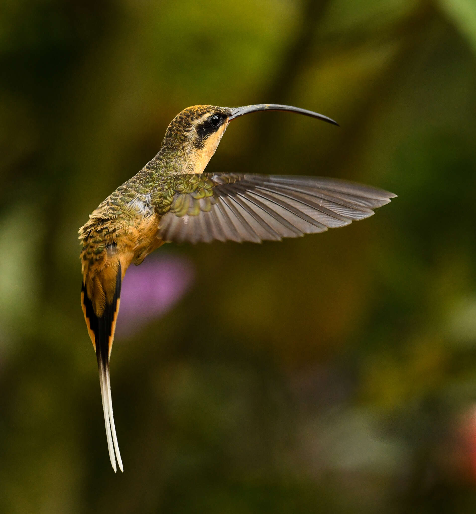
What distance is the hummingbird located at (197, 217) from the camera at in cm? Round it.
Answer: 32
